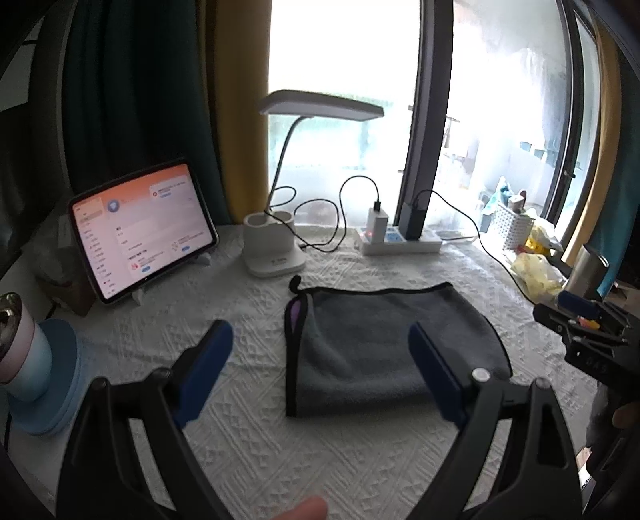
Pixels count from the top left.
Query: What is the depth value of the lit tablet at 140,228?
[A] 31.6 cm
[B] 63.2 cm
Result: A
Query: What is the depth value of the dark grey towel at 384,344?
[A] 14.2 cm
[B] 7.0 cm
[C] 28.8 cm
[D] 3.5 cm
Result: C
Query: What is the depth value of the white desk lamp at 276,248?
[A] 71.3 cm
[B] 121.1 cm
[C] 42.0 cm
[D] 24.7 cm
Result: C
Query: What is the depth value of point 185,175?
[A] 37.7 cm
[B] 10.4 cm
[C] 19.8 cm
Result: A
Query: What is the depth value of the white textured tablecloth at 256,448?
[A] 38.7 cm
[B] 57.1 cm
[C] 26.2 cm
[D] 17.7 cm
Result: D
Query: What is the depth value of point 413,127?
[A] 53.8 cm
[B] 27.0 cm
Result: A
